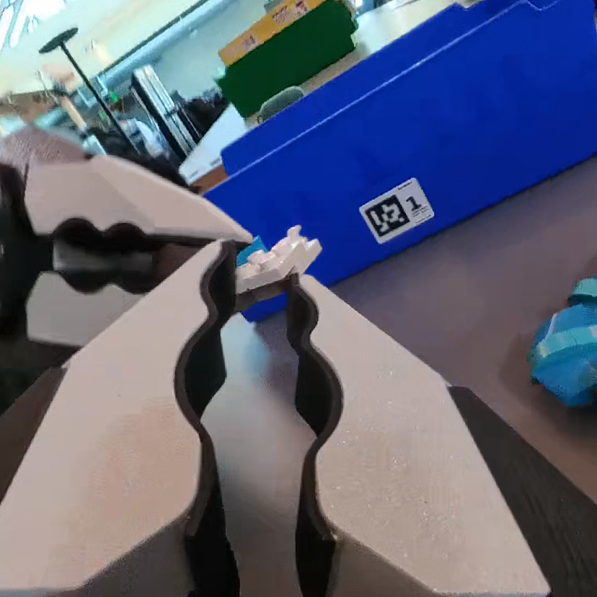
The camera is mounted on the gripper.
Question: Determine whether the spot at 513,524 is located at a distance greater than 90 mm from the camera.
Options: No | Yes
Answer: No

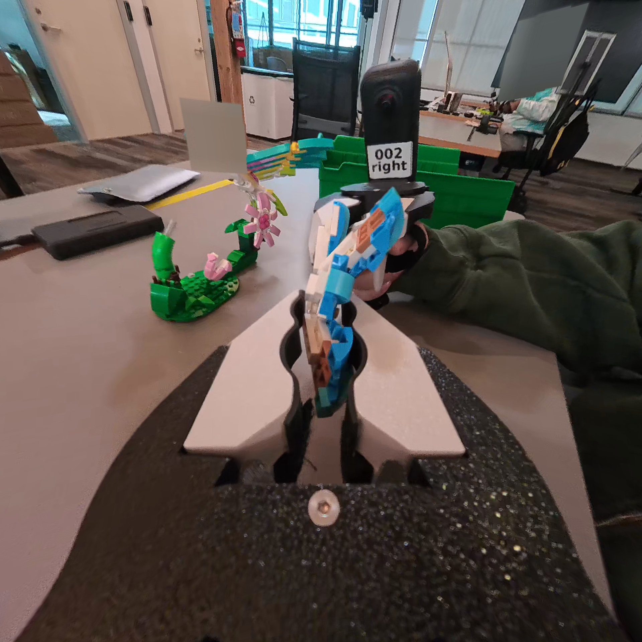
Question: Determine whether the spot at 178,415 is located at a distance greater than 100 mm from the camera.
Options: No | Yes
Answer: No

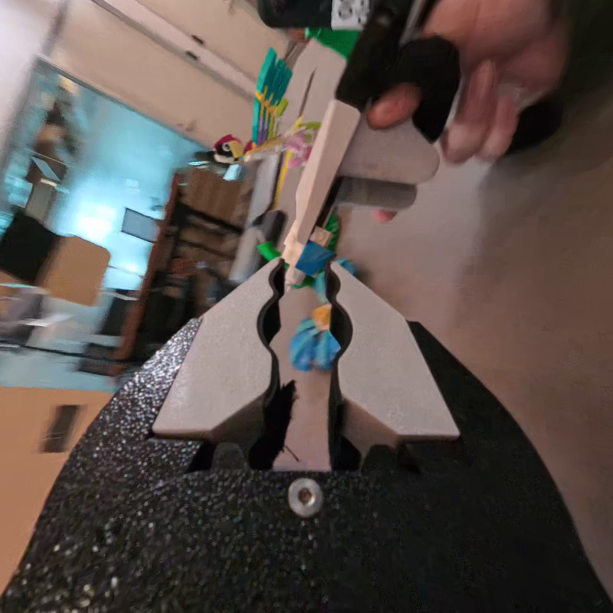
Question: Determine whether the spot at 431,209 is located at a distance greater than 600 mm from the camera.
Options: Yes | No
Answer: No

